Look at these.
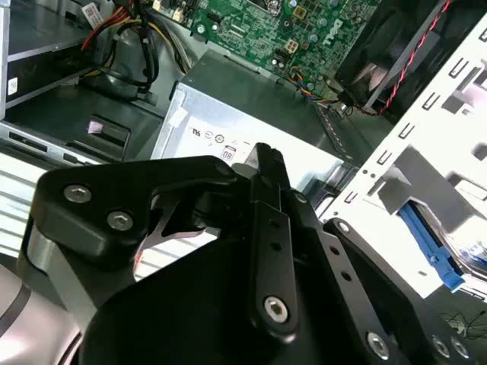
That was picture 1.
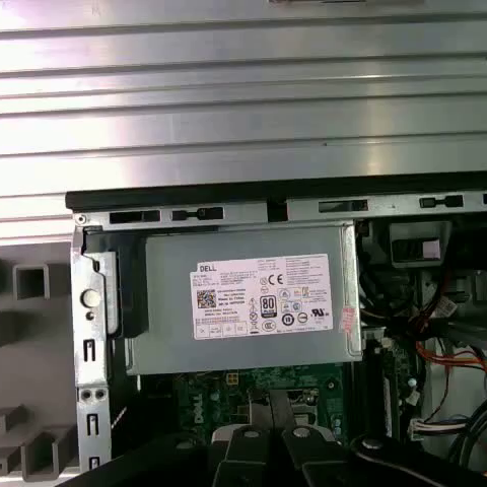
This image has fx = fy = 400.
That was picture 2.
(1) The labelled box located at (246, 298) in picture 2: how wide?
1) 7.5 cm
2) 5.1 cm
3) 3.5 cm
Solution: 1)
